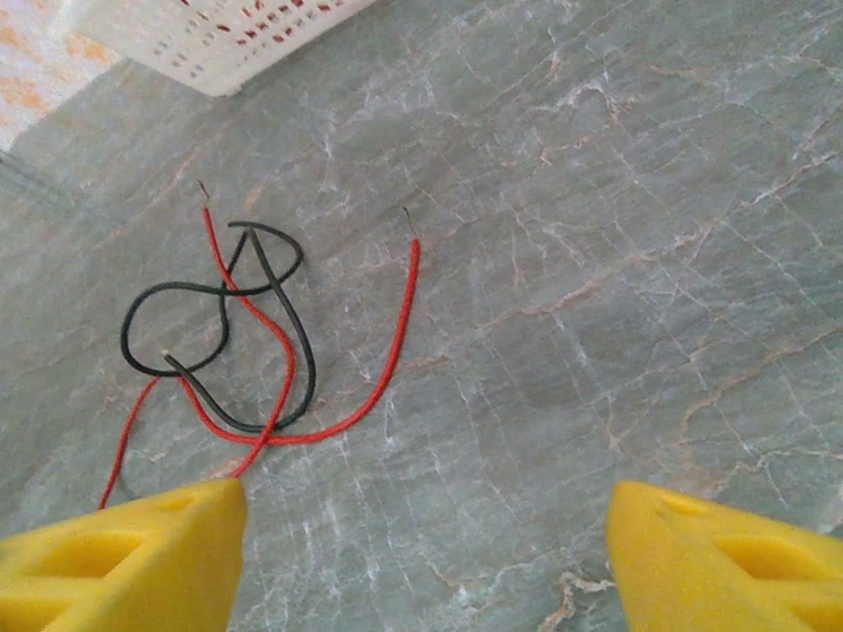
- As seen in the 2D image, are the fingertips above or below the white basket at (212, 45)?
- Below
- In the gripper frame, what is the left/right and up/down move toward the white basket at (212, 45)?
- Left: 14.7 centimetres, up: 8.4 centimetres
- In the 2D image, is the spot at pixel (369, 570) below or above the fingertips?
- Below
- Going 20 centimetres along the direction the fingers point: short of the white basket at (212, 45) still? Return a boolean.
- True
